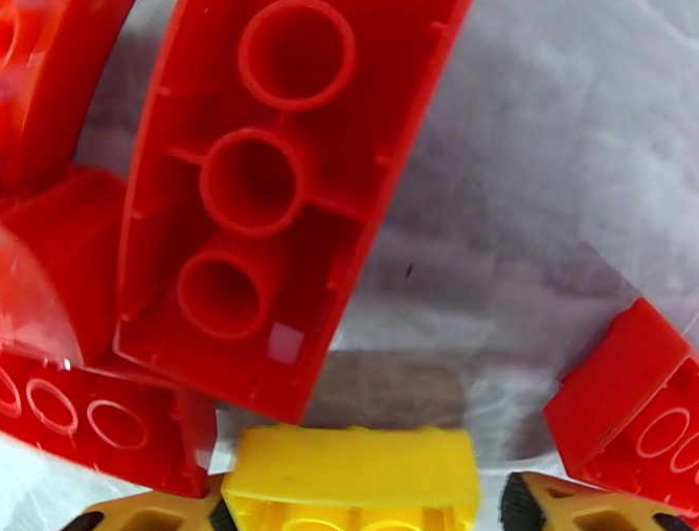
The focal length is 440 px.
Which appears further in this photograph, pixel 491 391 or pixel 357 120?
pixel 491 391

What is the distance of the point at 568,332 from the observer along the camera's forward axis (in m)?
0.080

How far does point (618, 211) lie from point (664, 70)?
0.029 m

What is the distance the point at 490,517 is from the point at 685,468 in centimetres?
5.8

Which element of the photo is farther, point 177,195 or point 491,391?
point 491,391

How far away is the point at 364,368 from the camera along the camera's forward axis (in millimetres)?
86

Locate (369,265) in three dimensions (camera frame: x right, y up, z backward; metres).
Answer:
(0.004, 0.000, -0.077)

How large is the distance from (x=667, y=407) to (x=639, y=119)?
54 millimetres

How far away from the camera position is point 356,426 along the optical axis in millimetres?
92

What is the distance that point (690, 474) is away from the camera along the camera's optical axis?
0.070 meters

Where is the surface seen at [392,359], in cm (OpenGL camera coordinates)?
(0.8, -1.8, -8.5)

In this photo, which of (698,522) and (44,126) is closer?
(44,126)

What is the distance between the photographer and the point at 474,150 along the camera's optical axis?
0.068 m

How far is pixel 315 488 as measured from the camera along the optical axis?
2.94 inches

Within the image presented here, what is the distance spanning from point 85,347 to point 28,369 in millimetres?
32

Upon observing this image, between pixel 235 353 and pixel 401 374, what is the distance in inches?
1.46

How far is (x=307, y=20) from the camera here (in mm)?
52

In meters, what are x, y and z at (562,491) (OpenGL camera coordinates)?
(0.042, -0.045, -0.072)

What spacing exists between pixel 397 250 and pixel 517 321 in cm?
2.7

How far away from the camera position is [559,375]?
0.276 feet

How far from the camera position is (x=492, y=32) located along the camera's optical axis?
60 millimetres
